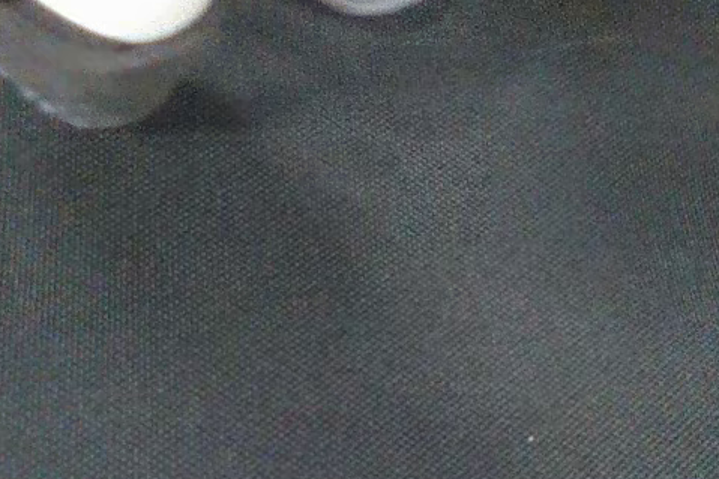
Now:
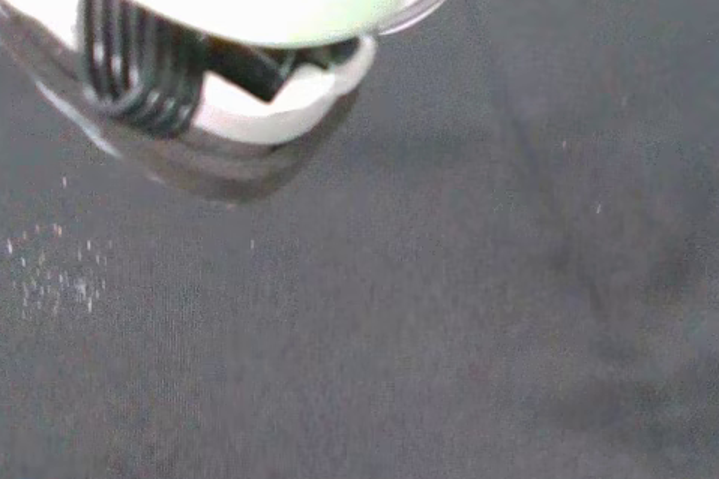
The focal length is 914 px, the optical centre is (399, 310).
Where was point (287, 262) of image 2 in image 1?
out of view
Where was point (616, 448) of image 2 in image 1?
[658, 67]
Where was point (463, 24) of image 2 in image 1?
out of view
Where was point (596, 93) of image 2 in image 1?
out of view
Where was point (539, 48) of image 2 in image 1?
out of view
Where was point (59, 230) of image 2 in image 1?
out of view
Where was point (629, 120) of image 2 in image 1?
out of view
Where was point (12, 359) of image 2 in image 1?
out of view
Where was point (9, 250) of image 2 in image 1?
out of view
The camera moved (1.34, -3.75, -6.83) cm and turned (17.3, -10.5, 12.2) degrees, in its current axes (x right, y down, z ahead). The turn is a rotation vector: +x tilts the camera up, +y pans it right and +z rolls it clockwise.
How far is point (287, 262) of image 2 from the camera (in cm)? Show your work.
Match in image 1: out of view, so can't triangulate
Estimated depth ≈ 26.2 cm
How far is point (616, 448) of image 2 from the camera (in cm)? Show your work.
Match in image 1: (658, 67)
Lens distortion: small
With the camera's turn undone = (658, 67) rotated by (-17.3, 10.5, -12.2) degrees = (804, 273)
Parallax in x = 804 - 616 = 188 px
Pixels from centre = 804 - 399 = 405 px
Depth = (focal length × move right - pixels from centre × move ahead) / parallax = (914 × 1.34 - 405 × (-6.83)) / 188 = (1224.76 - (-2766.15)) / 188 = 3990.91 / 188 = 21.2 cm
